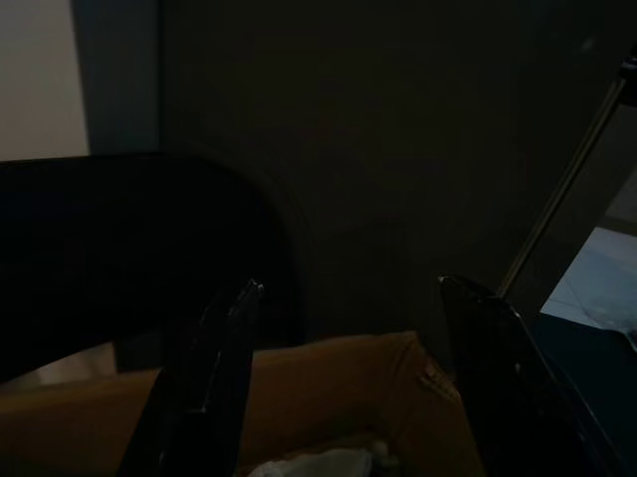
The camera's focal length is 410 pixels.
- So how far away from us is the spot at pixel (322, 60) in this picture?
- about 45.1 centimeters
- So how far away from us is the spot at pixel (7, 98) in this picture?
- about 41.3 centimeters
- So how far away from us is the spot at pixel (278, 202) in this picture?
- about 53.9 centimeters
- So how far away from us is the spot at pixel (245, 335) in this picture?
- about 9.3 centimeters
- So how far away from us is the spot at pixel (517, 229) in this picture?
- about 49.1 centimeters
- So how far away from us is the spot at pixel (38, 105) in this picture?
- about 41.0 centimeters
